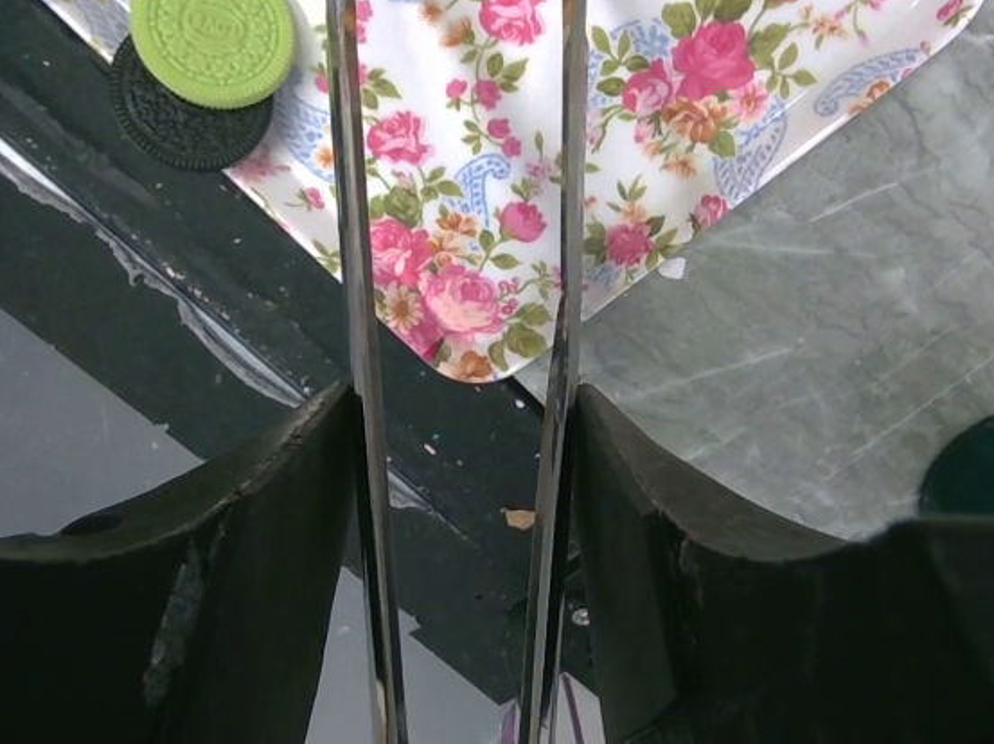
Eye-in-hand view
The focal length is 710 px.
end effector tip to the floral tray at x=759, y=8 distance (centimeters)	15.6
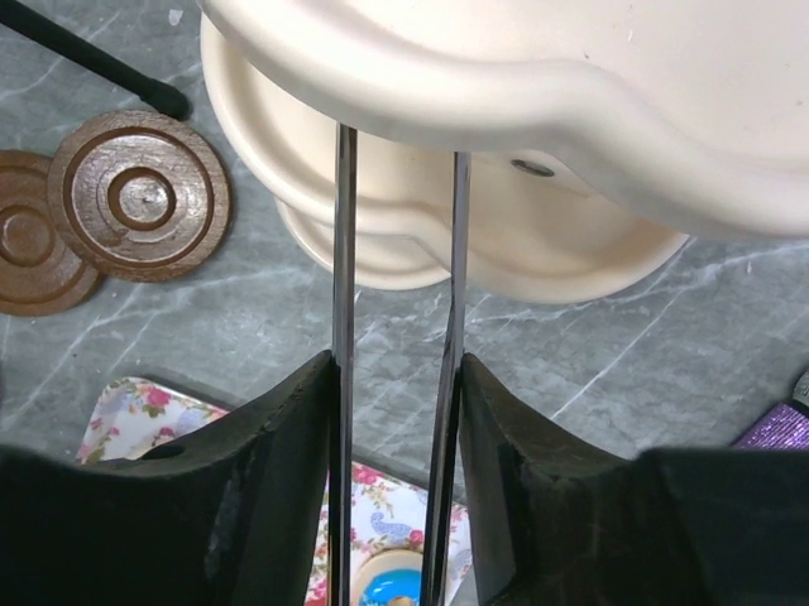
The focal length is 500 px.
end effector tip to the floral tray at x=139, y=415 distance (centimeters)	29.3
